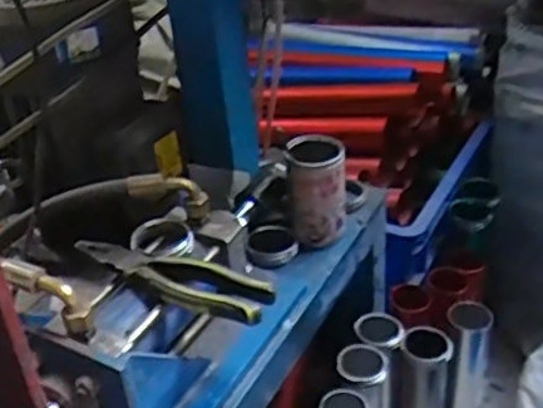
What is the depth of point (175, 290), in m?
0.63
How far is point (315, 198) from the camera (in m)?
0.77
